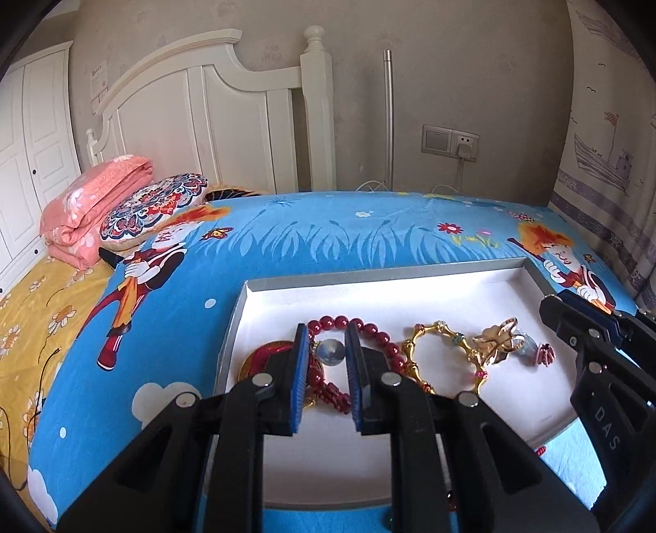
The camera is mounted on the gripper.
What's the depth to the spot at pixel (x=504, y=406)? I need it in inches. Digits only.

5.1

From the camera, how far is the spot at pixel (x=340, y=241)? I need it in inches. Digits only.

12.2

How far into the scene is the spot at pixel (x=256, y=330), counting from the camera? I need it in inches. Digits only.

7.7

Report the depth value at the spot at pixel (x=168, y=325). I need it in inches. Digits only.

8.3

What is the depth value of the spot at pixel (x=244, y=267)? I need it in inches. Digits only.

10.9

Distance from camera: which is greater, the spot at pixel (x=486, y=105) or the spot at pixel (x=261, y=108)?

spot at pixel (x=261, y=108)

